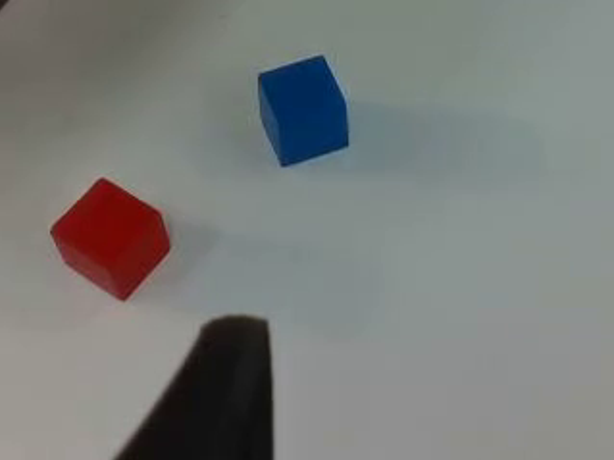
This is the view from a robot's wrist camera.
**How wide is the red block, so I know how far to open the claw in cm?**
3.9

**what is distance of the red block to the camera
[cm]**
43.0

